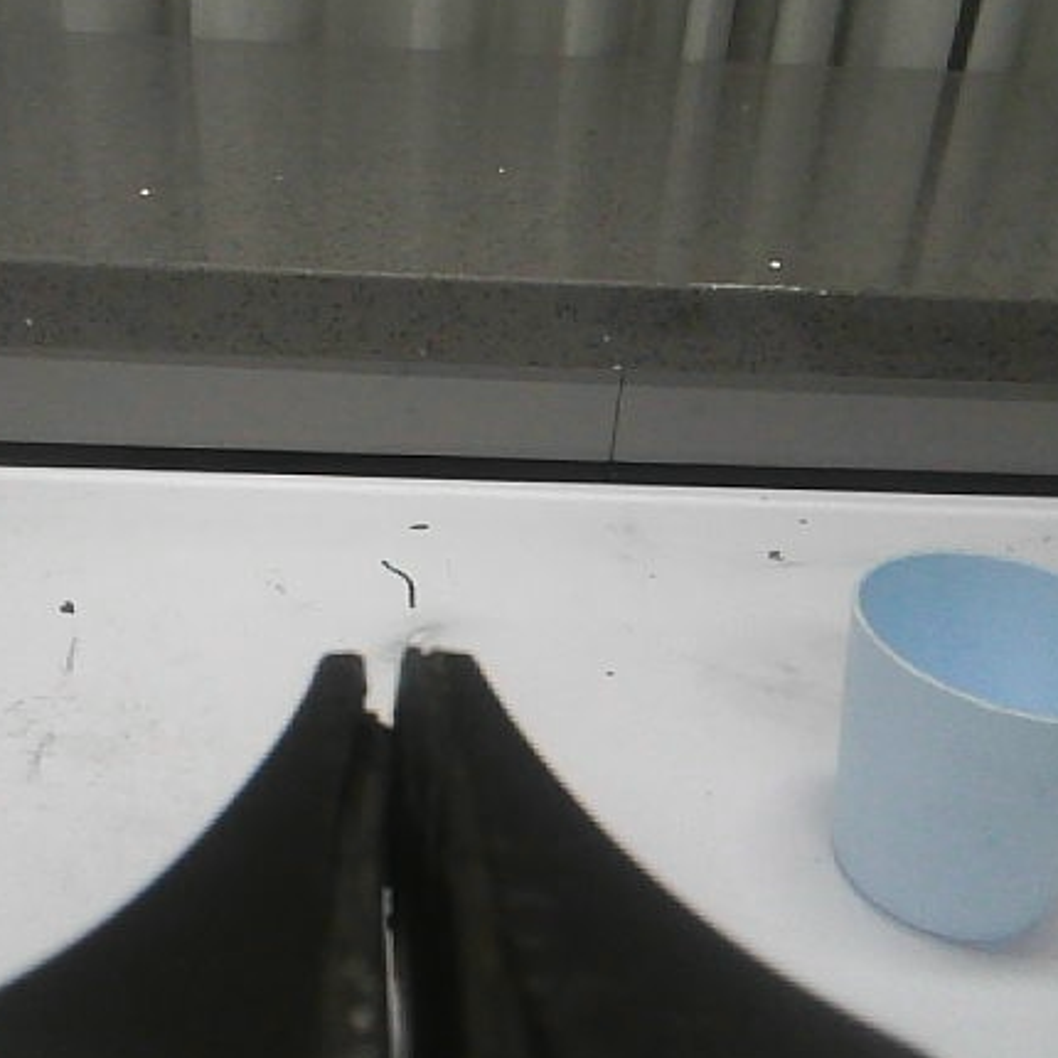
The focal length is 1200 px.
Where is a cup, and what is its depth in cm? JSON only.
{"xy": [992, 744], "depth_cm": 28.7}
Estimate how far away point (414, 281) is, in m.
0.502
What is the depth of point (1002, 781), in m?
0.292
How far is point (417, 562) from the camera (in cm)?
48.0
